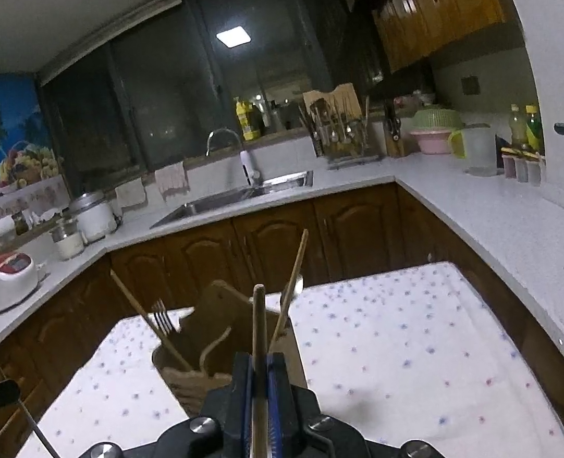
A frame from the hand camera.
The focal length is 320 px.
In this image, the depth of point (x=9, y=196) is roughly 1.5 meters.
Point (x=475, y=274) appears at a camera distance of 0.6 meters.
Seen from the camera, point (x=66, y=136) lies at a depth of 2.0 meters.
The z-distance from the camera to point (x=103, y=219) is 1.7 meters.
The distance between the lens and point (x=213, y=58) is 1.8 meters.
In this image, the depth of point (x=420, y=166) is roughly 1.2 meters.
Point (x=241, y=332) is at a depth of 0.3 meters.
